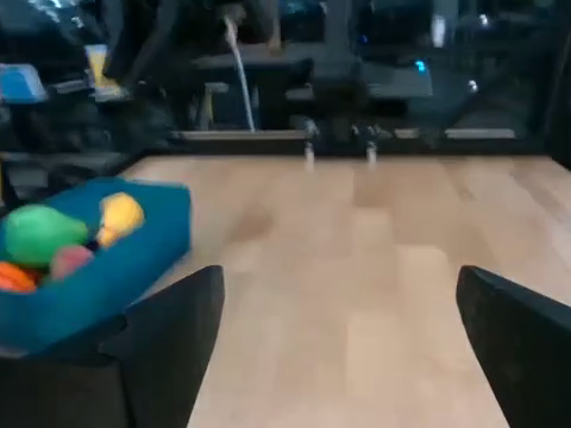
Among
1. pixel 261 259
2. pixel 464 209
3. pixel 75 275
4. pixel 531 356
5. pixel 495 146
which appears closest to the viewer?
pixel 531 356

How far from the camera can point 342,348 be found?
0.272 m

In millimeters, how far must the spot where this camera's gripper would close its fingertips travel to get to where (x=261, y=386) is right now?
171

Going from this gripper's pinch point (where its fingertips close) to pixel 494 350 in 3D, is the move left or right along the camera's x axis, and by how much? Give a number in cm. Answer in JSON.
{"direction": "right", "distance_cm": 3.2}

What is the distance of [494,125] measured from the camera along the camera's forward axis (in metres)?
0.695

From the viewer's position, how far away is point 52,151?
11.923ft

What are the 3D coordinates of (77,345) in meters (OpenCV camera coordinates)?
(-0.033, 0.021, 0.063)

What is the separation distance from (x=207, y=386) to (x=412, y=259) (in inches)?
8.71

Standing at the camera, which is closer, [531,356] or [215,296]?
[531,356]

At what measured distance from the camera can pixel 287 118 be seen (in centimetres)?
102.0

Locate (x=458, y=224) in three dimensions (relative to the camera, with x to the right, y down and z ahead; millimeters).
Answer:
(199, 12, 429)

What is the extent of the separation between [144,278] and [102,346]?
0.304 meters

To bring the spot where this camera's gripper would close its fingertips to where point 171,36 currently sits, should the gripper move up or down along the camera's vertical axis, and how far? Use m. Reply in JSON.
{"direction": "up", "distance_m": 0.166}

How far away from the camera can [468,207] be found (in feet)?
1.529

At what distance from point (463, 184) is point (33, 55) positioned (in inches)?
139.72

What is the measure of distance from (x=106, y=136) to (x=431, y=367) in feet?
12.586

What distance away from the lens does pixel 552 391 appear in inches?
2.66

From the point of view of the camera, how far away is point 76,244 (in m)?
0.346

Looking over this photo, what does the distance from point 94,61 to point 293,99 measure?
146.1 cm

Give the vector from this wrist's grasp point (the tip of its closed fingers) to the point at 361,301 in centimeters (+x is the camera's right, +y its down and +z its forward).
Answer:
(4.7, 5.3, 21.0)

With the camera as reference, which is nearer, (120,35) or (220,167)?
(120,35)

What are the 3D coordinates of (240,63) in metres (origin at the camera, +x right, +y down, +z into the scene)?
(-0.108, -0.372, 0.962)

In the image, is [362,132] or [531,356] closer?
[531,356]

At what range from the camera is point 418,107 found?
0.906 metres

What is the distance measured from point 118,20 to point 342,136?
0.408 m

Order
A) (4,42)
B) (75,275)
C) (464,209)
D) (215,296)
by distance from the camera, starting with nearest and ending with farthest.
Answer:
(215,296) → (75,275) → (464,209) → (4,42)

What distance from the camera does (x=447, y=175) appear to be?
56.7 cm
